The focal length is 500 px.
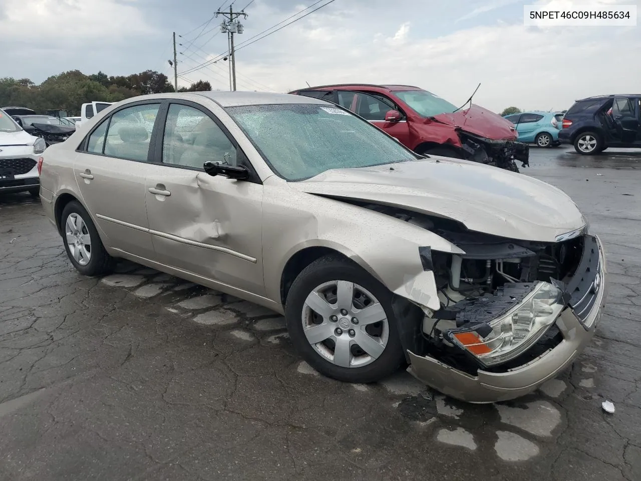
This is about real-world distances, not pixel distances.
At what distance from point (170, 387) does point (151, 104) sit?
221cm

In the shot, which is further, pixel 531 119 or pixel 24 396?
pixel 531 119

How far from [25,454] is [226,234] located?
60.1 inches

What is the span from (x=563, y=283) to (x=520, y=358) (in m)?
0.45

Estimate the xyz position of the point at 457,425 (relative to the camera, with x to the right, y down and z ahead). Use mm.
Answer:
(655, 879, 2400)

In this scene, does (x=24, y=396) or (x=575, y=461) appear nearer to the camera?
(x=575, y=461)

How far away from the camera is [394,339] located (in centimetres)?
253

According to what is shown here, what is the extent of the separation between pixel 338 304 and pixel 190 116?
1.82 meters

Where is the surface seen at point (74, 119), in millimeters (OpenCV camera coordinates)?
(-12381, -6058, 25344)

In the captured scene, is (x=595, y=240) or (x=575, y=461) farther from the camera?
(x=595, y=240)

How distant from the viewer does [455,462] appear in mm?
2158

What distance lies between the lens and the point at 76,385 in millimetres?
2799

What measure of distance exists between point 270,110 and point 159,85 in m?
72.9

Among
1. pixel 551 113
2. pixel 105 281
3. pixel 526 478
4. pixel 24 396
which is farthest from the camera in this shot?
pixel 551 113

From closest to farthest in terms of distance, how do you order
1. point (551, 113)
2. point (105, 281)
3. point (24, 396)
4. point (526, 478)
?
point (526, 478), point (24, 396), point (105, 281), point (551, 113)

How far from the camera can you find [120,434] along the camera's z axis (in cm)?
238

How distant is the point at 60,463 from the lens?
7.20 feet

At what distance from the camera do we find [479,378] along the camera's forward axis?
7.44ft

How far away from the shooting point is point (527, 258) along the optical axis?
252cm

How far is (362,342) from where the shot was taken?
2641 mm

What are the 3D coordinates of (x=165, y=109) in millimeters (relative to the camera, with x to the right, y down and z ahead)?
(-1154, -972, 3738)

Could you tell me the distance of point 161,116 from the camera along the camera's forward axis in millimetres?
3754

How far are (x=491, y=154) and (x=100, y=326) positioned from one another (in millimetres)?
6112
